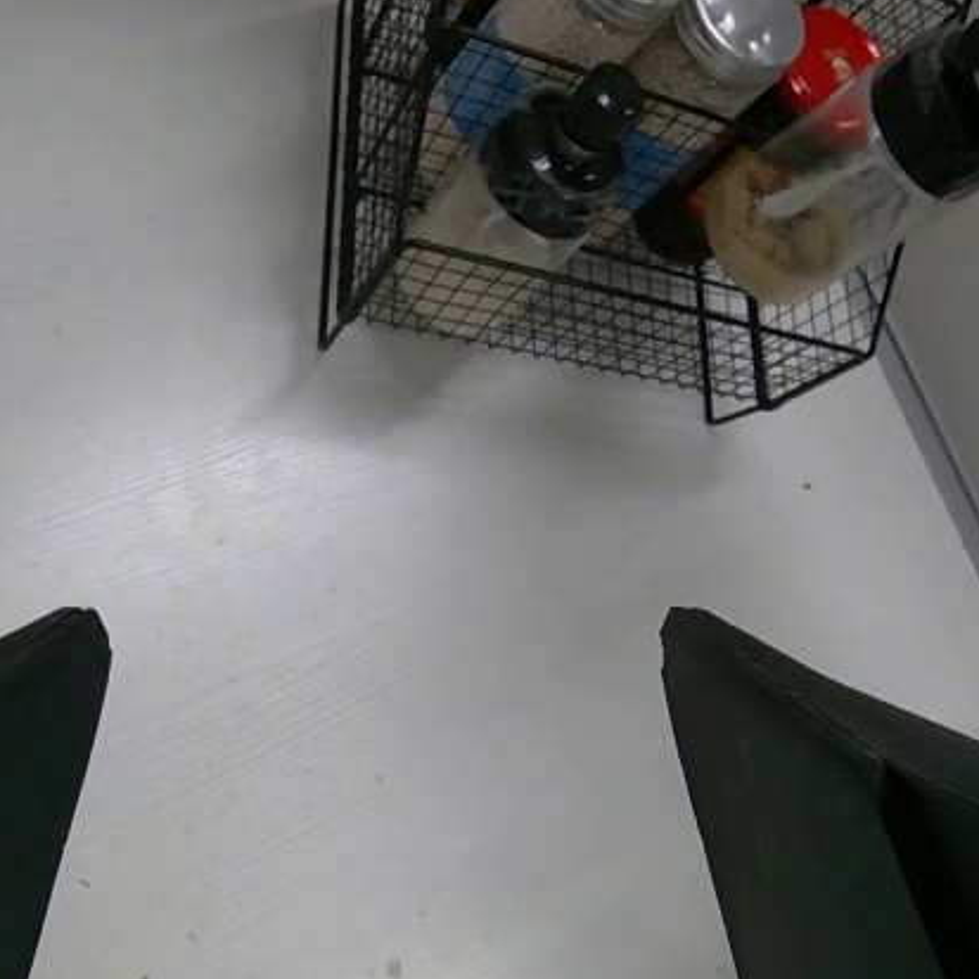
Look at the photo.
width (the tall dark black-capped bottle at (532, 193)): 5.7 cm.
the red-lidded jar at (835, 50) depth value: 41.2 cm.
